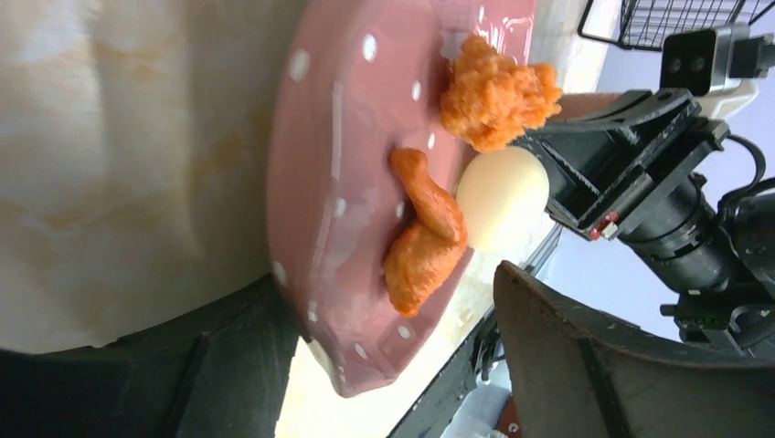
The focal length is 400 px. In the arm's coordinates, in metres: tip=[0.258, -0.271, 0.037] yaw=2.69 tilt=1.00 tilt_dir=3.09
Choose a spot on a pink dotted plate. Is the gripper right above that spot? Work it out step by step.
Pink dotted plate: pixel (329, 172)
Where the gripper would land: (394, 270)
Error right in the picture ≈ -0.040 m
Error up in the picture ≈ 0.056 m
Picture right, in the arm's axes = (cos(yaw), sin(yaw)) = (cos(2.69), sin(2.69)) = (-0.900, 0.436)
Picture up, in the arm's axes = (-sin(yaw), cos(yaw)) = (-0.436, -0.900)
Move = error right · picture right + error up · picture up = -0.040 · (-0.900, 0.436) + 0.056 · (-0.436, -0.900) = (0.012, -0.068) m
New position = tip + move = (0.258, -0.271) + (0.012, -0.068) = (0.270, -0.339) m
Length of the move = √(0.012² + (-0.068)²) = 0.069 m
Lined up (within 0.02 m)? 0.069 ≥ 0.02, so no
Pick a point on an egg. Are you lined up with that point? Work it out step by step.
Egg: pixel (502, 195)
Where the gripper would land: (394, 270)
Error right in the picture ≈ 0.078 m
Error up in the picture ≈ 0.002 m
Picture right, in the arm's axes = (cos(yaw), sin(yaw)) = (cos(2.69), sin(2.69)) = (-0.900, 0.436)
Picture up, in the arm's axes = (-sin(yaw), cos(yaw)) = (-0.436, -0.900)
Move = error right · picture right + error up · picture up = 0.078 · (-0.900, 0.436) + 0.002 · (-0.436, -0.900) = (-0.071, 0.032) m
New position = tip + move = (0.258, -0.271) + (-0.071, 0.032) = (0.187, -0.239) m
Length of the move = √((-0.071)² + 0.032²) = 0.078 m
Lined up (within 0.02 m)? 0.078 ≥ 0.02, so no
